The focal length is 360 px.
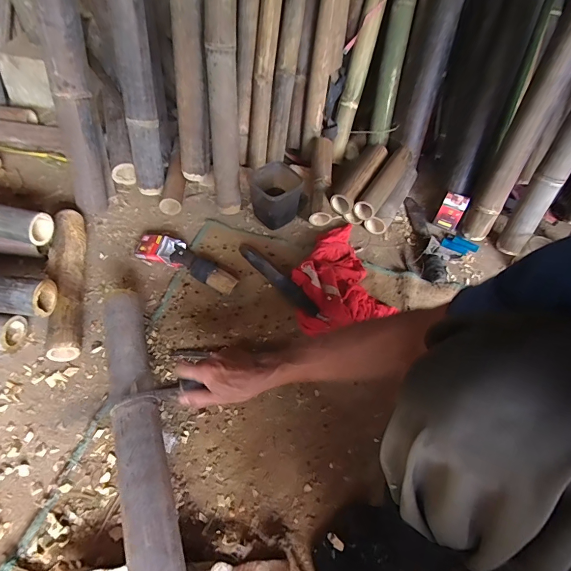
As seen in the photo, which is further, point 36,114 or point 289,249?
point 36,114

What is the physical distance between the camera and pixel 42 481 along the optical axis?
57.6cm

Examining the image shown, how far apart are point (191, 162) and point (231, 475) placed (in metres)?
0.694

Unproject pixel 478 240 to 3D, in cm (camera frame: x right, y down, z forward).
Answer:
(49.4, -11.5, 92.5)

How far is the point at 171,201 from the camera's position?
88.5 cm

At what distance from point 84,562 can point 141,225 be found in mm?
665

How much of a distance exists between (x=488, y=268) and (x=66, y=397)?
3.165ft

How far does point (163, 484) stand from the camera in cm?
49.8

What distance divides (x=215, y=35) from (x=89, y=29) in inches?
26.88

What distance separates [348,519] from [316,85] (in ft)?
3.274

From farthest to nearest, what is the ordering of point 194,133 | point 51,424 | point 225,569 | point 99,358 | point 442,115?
1. point 442,115
2. point 194,133
3. point 99,358
4. point 51,424
5. point 225,569

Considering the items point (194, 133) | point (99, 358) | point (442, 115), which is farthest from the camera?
point (442, 115)

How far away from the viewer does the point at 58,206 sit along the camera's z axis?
0.919 m

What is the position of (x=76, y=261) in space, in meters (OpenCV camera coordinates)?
(-0.442, -0.052, 0.764)

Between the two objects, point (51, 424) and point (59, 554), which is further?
point (51, 424)

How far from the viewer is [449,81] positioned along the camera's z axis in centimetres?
101.5

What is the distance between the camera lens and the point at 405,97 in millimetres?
1007

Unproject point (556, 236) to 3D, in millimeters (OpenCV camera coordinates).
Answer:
(744, -134, 990)

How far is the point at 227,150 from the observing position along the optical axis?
0.838 metres

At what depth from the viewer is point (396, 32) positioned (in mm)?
945

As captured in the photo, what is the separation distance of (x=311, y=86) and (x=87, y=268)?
0.746 m

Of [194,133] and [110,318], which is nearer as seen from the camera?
[110,318]

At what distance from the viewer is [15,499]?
0.558 meters
